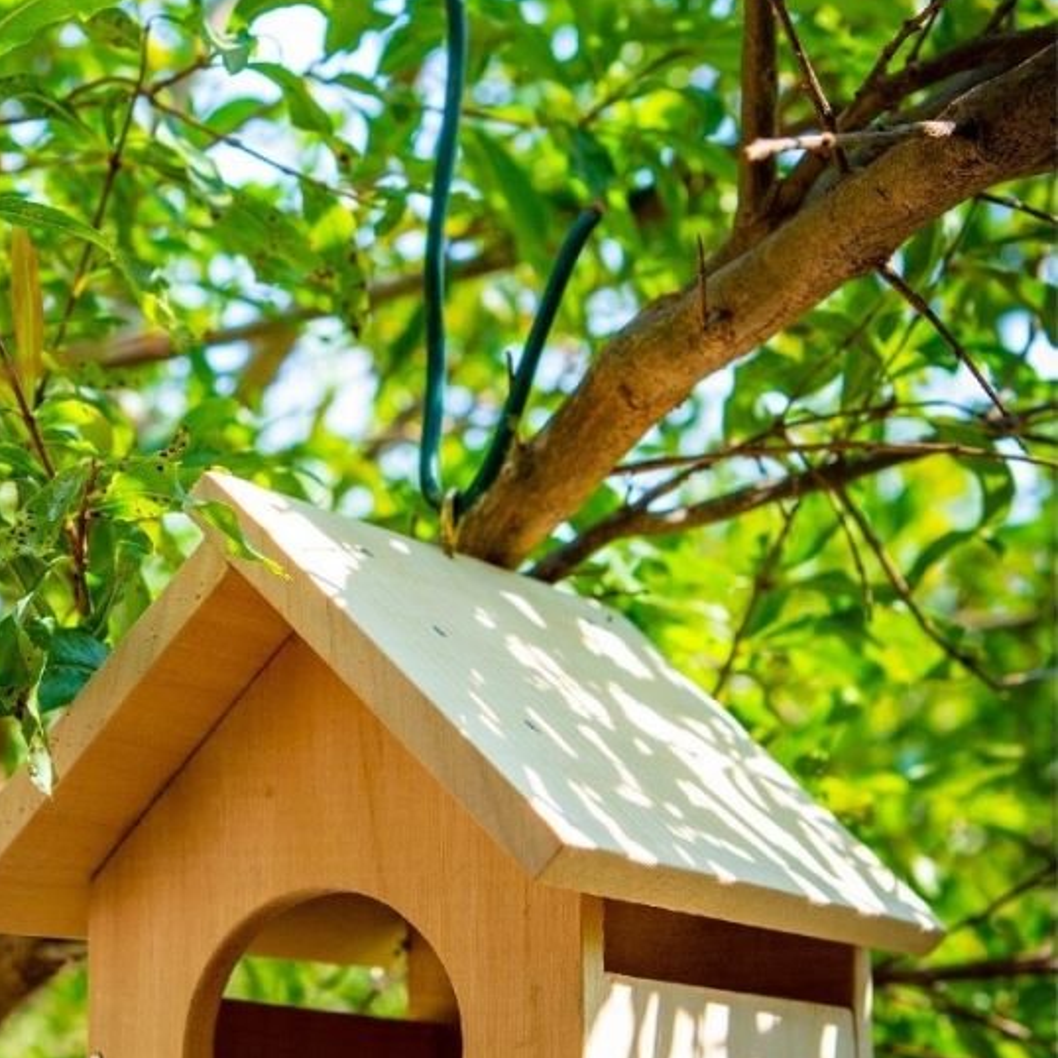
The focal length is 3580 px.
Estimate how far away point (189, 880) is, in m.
0.70
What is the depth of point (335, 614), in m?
0.65
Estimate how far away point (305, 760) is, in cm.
68.9
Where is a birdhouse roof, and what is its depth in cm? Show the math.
Position in the image: (457, 710)
Opposite edges: (79, 697), (925, 907)
Apparent size = sqrt((925 - 79)**2 + (907 - 697)**2) = 872 px
Actual size ~ 16.5 cm
Distance from the camera = focal length * actual size / apparent size = 3580 * 16.5 / 872 = 67.7 cm
